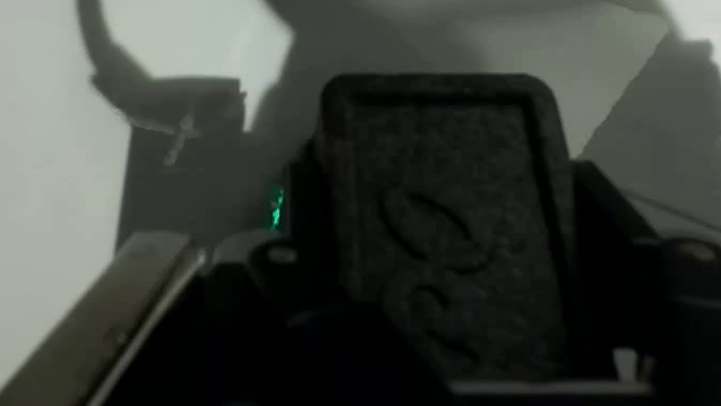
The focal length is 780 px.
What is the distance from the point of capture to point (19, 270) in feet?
0.542

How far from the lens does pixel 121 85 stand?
18.6 cm

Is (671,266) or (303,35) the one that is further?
(303,35)

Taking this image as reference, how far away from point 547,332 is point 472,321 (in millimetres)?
13

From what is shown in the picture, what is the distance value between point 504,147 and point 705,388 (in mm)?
70

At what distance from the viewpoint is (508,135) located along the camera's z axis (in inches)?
6.18

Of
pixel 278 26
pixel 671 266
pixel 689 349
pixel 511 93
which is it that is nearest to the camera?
pixel 689 349

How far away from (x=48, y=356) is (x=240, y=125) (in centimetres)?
9.8

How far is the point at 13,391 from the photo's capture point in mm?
91

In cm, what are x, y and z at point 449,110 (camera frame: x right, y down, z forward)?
(1.8, -1.9, 15.8)

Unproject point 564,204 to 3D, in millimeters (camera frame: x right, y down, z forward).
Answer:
(37, 0, 147)

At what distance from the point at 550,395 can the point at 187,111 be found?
11.7 cm

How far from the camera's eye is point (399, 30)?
0.206 metres

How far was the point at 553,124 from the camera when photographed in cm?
15.7

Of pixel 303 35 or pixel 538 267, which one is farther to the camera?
pixel 303 35

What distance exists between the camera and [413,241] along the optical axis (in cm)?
14.2

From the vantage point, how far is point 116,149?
0.589 feet

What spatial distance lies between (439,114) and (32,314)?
94 mm

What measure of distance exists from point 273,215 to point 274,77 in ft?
0.123

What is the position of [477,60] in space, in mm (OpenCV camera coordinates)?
(31, -38, 206)

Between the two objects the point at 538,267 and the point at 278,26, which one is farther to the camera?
the point at 278,26

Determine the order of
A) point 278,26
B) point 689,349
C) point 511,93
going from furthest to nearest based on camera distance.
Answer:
point 278,26 > point 511,93 > point 689,349

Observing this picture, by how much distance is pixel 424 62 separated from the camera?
7.97 inches
